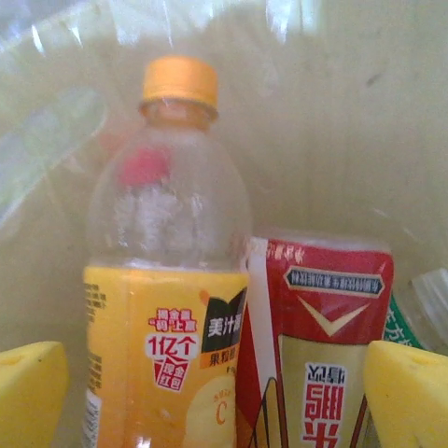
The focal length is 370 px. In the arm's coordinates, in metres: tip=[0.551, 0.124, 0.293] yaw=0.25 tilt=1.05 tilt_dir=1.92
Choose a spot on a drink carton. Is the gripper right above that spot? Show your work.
Drink carton: pixel (327, 355)
Going straight down, the gripper lands at: (235, 385)
Gap right in the picture ≈ 0.034 m
Gap up in the picture ≈ 0.011 m
Picture right, in the arm's axes = (cos(yaw), sin(yaw)) = (cos(0.25), sin(0.25)) = (0.969, 0.247)
Picture up, in the arm's axes = (-sin(yaw), cos(yaw)) = (-0.247, 0.969)
Move = gap right × picture right + gap up × picture up = 0.034 × (0.969, 0.247) + 0.011 × (-0.247, 0.969) = (0.030, 0.019) m
Goal = tip + move = (0.551, 0.124) + (0.030, 0.019) = (0.581, 0.143) m
Distance to move = √(0.030² + 0.019²) = 0.036 m
Lined up (within 0.02 m)? 0.036 ≥ 0.02, so no
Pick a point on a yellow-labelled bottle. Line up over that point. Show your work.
Yellow-labelled bottle: pixel (165, 317)
Going straight down, the gripper lands at: (235, 385)
Gap right in the picture ≈ -0.018 m
Gap up in the picture ≈ 0.015 m
Picture right, in the arm's axes = (cos(yaw), sin(yaw)) = (cos(0.25), sin(0.25)) = (0.969, 0.247)
Picture up, in the arm's axes = (-sin(yaw), cos(yaw)) = (-0.247, 0.969)
Move = gap right × picture right + gap up × picture up = -0.018 × (0.969, 0.247) + 0.015 × (-0.247, 0.969) = (-0.021, 0.010) m
Goal = tip + move = (0.551, 0.124) + (-0.021, 0.010) = (0.530, 0.134) m
Distance to move = √((-0.021)² + 0.010²) = 0.023 m
Lined up before the move (within 0.02 m)? 0.023 ≥ 0.02, so no
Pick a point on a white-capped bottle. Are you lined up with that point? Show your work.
White-capped bottle: pixel (443, 308)
Going straight down, the gripper lands at: (235, 385)
Gap right in the picture ≈ 0.105 m
Gap up in the picture ≈ 0.046 m
Picture right, in the arm's axes = (cos(yaw), sin(yaw)) = (cos(0.25), sin(0.25)) = (0.969, 0.247)
Picture up, in the arm's axes = (-sin(yaw), cos(yaw)) = (-0.247, 0.969)
Move = gap right × picture right + gap up × picture up = 0.105 × (0.969, 0.247) + 0.046 × (-0.247, 0.969) = (0.090, 0.071) m
Goal = tip + move = (0.551, 0.124) + (0.090, 0.071) = (0.641, 0.195) m
Distance to move = √(0.090² + 0.071²) = 0.115 m
Lined up (within 0.02 m)? 0.115 ≥ 0.02, so no
